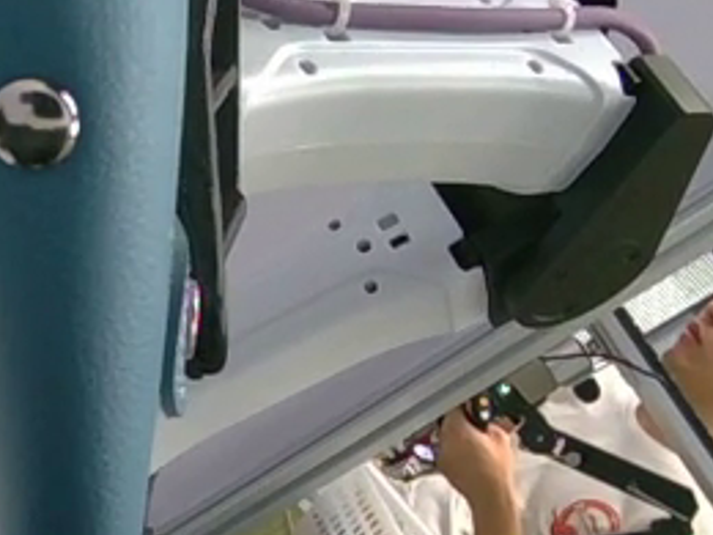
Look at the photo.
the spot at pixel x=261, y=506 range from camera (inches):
34.3
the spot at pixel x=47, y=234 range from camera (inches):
3.5
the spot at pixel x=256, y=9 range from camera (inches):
14.9
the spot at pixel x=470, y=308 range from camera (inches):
20.2
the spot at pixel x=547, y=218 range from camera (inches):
19.1
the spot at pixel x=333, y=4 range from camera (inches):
15.4
